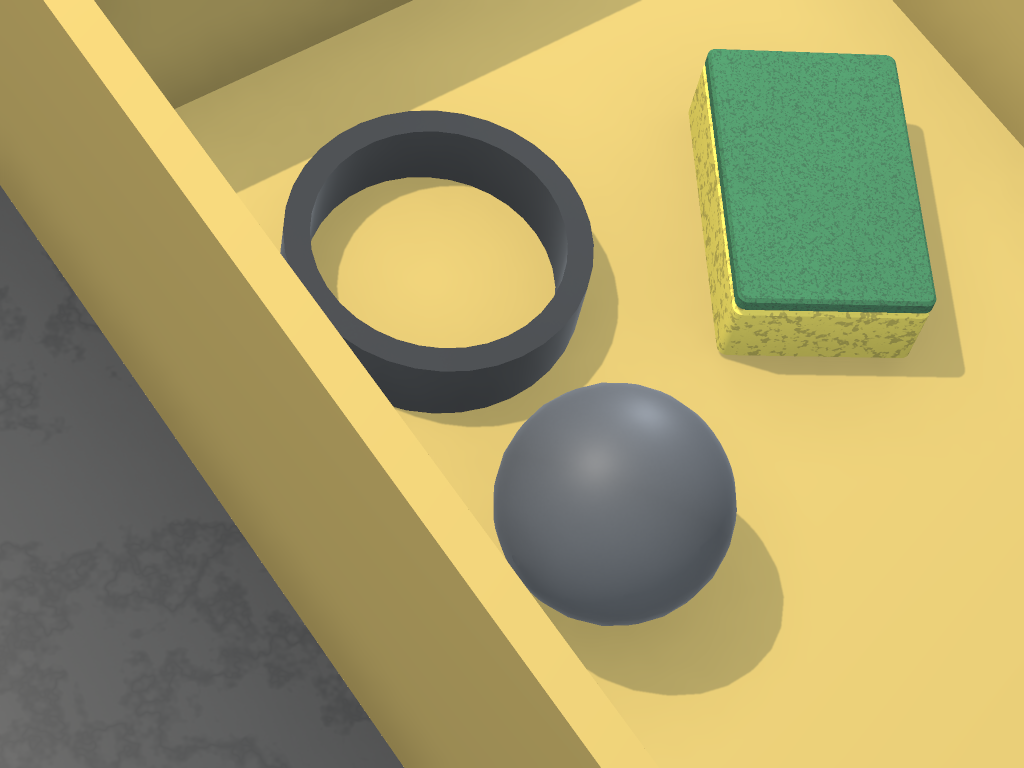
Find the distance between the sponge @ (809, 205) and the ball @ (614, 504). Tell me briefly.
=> Just about 141 mm.
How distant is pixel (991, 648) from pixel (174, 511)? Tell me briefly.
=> 236 mm
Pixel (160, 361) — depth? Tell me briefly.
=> Around 726 mm.
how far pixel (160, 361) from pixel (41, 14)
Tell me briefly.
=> Around 105 mm, point to point.
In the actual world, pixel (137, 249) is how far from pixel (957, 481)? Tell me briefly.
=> Somewhere around 253 mm.
